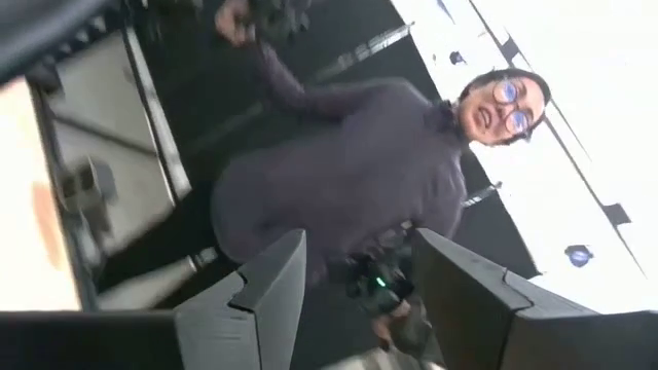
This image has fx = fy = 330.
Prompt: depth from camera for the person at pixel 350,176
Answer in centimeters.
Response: 62.7 cm

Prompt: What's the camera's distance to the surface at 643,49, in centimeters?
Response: 146.3 cm

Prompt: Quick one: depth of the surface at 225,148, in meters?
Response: 1.844 m

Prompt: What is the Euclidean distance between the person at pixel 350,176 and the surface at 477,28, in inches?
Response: 63.2 in

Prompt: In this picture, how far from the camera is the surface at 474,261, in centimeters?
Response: 8.0 cm

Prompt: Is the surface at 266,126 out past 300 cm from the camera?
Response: nope

